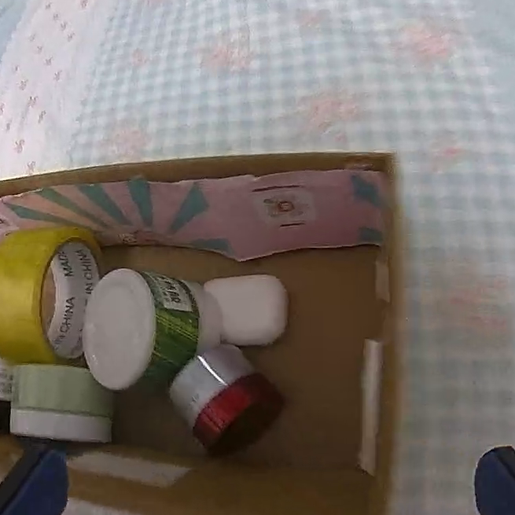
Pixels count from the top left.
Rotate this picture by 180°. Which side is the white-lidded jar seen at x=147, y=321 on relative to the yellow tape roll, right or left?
Left.
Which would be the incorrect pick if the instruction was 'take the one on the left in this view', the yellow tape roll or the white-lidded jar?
The white-lidded jar.
